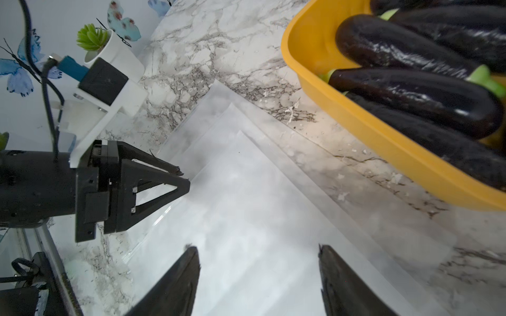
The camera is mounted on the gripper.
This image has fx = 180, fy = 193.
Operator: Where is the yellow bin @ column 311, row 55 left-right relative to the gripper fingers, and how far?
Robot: 7 cm to the right.
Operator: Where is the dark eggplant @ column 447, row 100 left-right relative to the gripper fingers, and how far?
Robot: 15 cm to the right.
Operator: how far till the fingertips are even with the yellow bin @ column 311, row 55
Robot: 18 cm.
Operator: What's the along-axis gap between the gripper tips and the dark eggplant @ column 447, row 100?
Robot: 8 cm.
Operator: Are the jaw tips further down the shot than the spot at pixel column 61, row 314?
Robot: No.
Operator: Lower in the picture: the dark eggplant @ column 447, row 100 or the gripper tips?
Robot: The gripper tips.
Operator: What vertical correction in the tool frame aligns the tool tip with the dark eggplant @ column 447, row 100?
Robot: 6 cm up.
